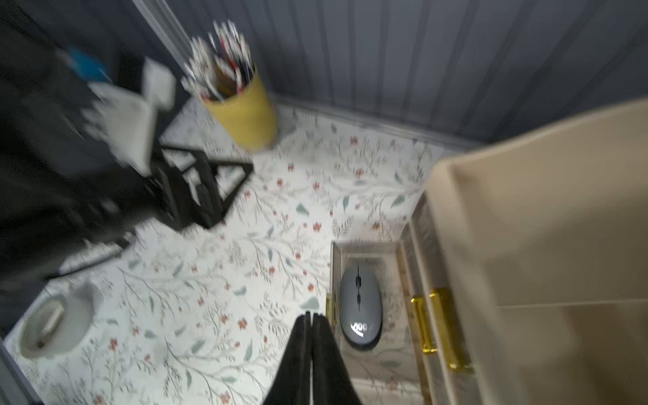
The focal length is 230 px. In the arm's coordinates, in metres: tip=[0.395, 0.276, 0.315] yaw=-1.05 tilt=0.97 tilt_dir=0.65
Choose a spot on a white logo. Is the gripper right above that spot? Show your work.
White logo: at (358, 326)
Going straight down, the gripper lands at: (315, 328)
Error right in the picture: about 0.013 m
Error up in the picture: about 0.004 m
Picture right, in the arm's axes = (cos(yaw), sin(yaw)) = (cos(-1.05), sin(-1.05)) = (0.498, -0.867)
Picture up, in the arm's axes = (-sin(yaw), cos(yaw)) = (0.867, 0.498)
Move = error right * picture right + error up * picture up = 0.013 * (0.498, -0.867) + 0.004 * (0.867, 0.498) = (0.010, -0.009) m
New position = tip + move = (0.395, 0.276) + (0.010, -0.009) = (0.405, 0.267) m
Length of the move = sqrt(0.010^2 + (-0.009)^2) = 0.013 m
Lined up (within 0.02 m)? 0.013 < 0.02, so yes
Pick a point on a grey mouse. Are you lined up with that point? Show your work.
Grey mouse: at (361, 302)
Going straight down, the gripper lands at: (315, 328)
Error right in the picture: about 0.019 m
Error up in the picture: about 0.033 m
Picture right, in the arm's axes = (cos(yaw), sin(yaw)) = (cos(-1.05), sin(-1.05)) = (0.498, -0.867)
Picture up, in the arm's axes = (-sin(yaw), cos(yaw)) = (0.867, 0.498)
Move = error right * picture right + error up * picture up = 0.019 * (0.498, -0.867) + 0.033 * (0.867, 0.498) = (0.038, 0.000) m
New position = tip + move = (0.395, 0.276) + (0.038, 0.000) = (0.433, 0.276) m
Length of the move = sqrt(0.038^2 + 0.000^2) = 0.038 m
Lined up (within 0.02 m)? 0.038 >= 0.02, so no
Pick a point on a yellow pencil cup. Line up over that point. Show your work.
Yellow pencil cup: at (246, 115)
Going straight down, the gripper lands at: (315, 328)
Error right in the picture: about -0.159 m
Error up in the picture: about 0.317 m
Picture right, in the arm's axes = (cos(yaw), sin(yaw)) = (cos(-1.05), sin(-1.05)) = (0.498, -0.867)
Picture up, in the arm's axes = (-sin(yaw), cos(yaw)) = (0.867, 0.498)
Move = error right * picture right + error up * picture up = -0.159 * (0.498, -0.867) + 0.317 * (0.867, 0.498) = (0.196, 0.296) m
New position = tip + move = (0.395, 0.276) + (0.196, 0.296) = (0.591, 0.572) m
Length of the move = sqrt(0.196^2 + 0.296^2) = 0.355 m
Lined up before moving (within 0.02 m)? 0.355 >= 0.02, so no
